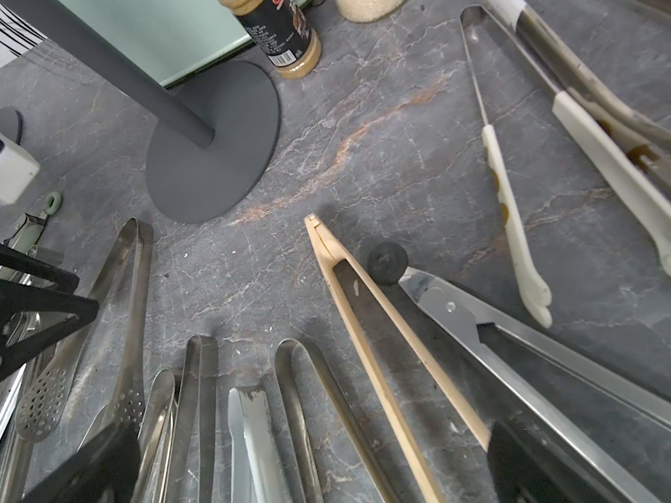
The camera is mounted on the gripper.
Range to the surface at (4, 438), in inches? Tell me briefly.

Approximately 12.2 inches.

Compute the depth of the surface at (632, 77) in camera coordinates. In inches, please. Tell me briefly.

Estimated at 7.6 inches.

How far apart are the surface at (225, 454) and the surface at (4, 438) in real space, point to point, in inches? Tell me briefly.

Estimated: 9.9 inches.

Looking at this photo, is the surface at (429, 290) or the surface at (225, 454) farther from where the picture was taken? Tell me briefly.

That would be the surface at (225, 454).

